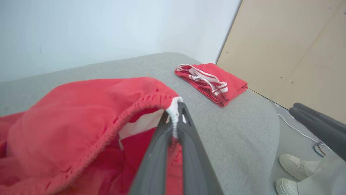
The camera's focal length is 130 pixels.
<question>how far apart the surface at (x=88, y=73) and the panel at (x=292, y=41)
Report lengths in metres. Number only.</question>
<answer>1.206</answer>
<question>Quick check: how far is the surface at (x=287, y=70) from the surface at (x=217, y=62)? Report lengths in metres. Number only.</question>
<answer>0.546</answer>
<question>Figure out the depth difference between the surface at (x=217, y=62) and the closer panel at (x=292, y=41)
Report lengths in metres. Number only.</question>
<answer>0.395</answer>
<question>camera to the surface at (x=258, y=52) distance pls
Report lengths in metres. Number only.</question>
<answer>1.015</answer>
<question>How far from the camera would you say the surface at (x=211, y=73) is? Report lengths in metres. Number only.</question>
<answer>0.394</answer>
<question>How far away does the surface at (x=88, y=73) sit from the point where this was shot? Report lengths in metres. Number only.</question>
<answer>0.301</answer>
